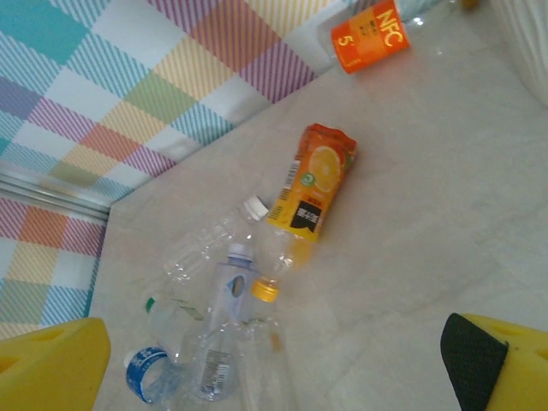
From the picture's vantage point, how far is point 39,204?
31.40 inches

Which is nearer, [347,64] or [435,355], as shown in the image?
[435,355]

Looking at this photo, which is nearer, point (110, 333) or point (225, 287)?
point (225, 287)

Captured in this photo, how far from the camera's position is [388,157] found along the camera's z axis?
368mm

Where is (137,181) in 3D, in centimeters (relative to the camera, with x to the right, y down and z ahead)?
(-30.5, -5.9, 77.2)

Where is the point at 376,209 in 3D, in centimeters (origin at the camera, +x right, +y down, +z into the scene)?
(11.3, 0.3, 35.7)

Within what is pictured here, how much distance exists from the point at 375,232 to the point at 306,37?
27.2cm

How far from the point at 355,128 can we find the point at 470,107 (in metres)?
0.125

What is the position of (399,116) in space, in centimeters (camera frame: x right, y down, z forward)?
(14.5, -10.1, 37.5)

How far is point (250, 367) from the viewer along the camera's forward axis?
1.319 feet

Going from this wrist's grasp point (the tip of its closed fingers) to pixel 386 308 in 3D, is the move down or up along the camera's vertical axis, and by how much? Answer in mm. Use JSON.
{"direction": "down", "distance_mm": 61}

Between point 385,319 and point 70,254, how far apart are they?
78.8 cm

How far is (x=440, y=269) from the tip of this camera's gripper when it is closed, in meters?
0.254

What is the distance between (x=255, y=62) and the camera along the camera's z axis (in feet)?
1.563

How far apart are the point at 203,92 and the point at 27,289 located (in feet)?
1.969

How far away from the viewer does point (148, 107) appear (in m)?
0.557

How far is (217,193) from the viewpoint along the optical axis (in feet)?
1.844

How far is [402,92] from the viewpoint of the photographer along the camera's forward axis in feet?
1.254

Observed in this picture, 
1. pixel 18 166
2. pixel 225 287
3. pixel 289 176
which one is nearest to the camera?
pixel 289 176

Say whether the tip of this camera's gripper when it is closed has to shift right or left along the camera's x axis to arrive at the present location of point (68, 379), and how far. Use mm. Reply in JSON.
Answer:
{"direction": "left", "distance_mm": 48}

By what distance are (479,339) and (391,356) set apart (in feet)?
0.829

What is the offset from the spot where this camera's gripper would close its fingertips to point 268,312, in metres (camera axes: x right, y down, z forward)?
(-0.003, 0.094, 0.318)

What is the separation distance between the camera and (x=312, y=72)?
49.1 cm

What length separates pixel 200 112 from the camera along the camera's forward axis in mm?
568

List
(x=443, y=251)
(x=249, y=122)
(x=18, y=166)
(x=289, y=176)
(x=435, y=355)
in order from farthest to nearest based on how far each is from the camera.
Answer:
(x=18, y=166) > (x=249, y=122) > (x=289, y=176) > (x=443, y=251) > (x=435, y=355)

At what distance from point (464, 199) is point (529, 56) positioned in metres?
0.119

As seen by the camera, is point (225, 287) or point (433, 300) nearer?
point (433, 300)
